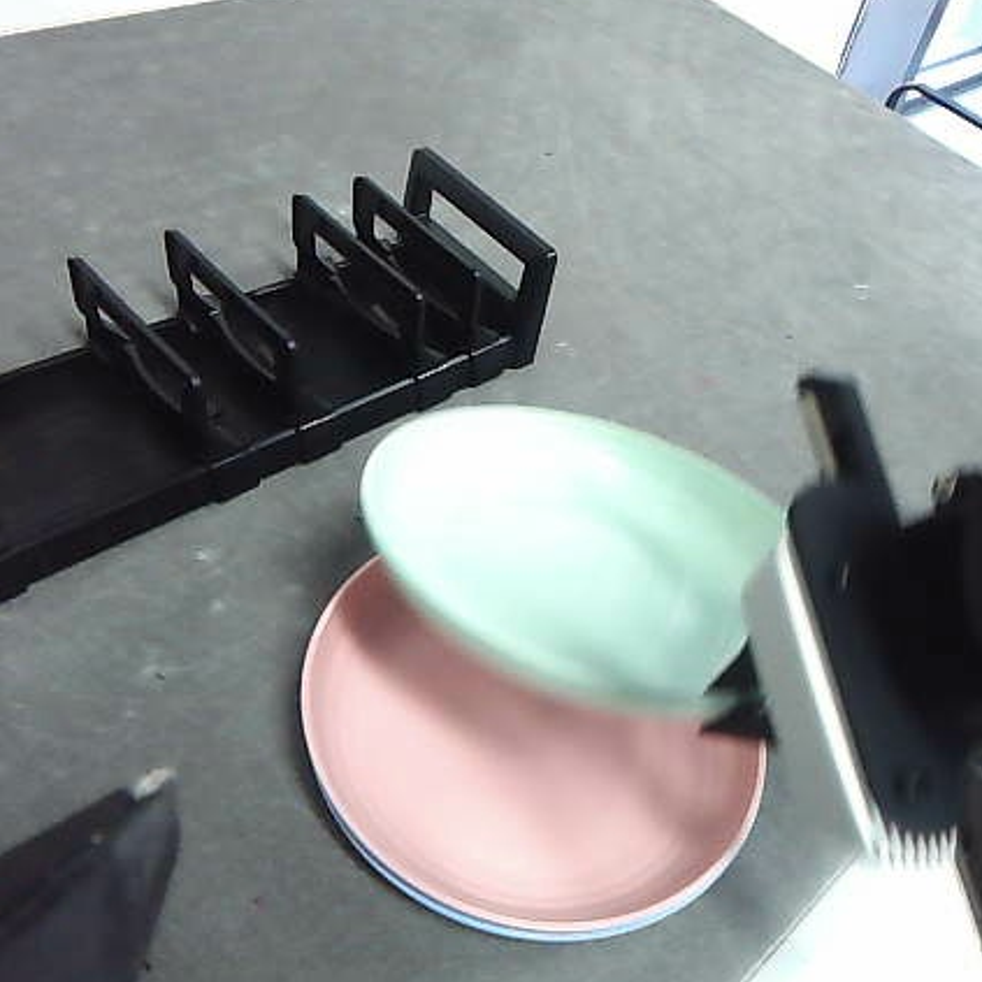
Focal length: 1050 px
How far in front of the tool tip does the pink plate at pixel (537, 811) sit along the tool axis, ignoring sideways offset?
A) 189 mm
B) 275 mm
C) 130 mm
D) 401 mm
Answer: B
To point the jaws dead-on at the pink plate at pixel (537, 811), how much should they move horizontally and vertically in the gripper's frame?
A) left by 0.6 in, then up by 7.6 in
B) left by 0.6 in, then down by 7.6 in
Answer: B
